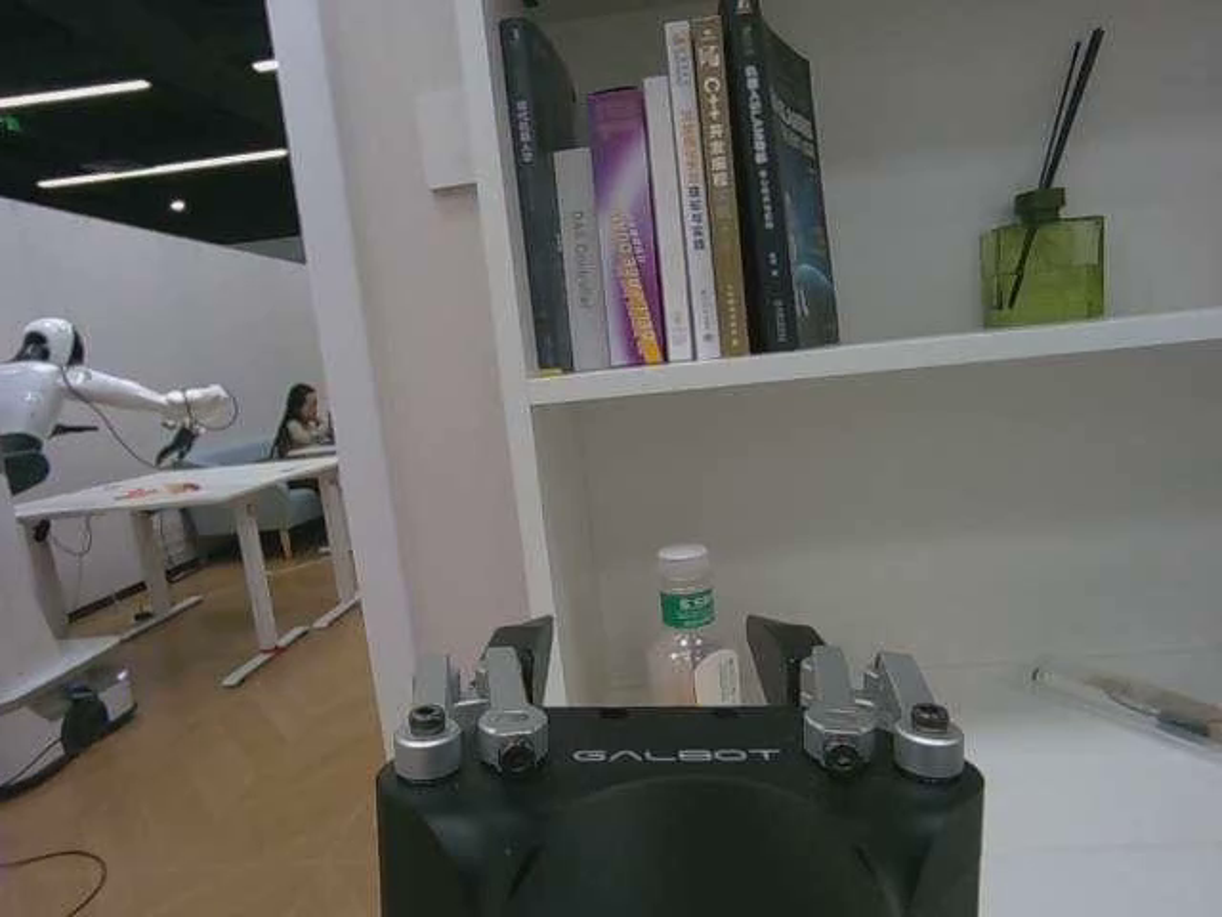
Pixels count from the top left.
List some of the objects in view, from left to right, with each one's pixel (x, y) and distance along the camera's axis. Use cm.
1. white table: [237, 488], 297.6 cm
2. gray sofa: [281, 509], 465.3 cm
3. book: [541, 96], 54.7 cm
4. book: [587, 316], 57.7 cm
5. book: [615, 117], 54.1 cm
6. book: [663, 161], 54.0 cm
7. book: [686, 119], 52.4 cm
8. clear plastic bottle: [688, 665], 55.3 cm
9. book: [716, 138], 51.6 cm
10. book: [787, 258], 54.0 cm
11. green glass diffuser bottle: [1045, 266], 66.0 cm
12. white table: [1087, 812], 52.1 cm
13. pen: [1165, 709], 61.5 cm

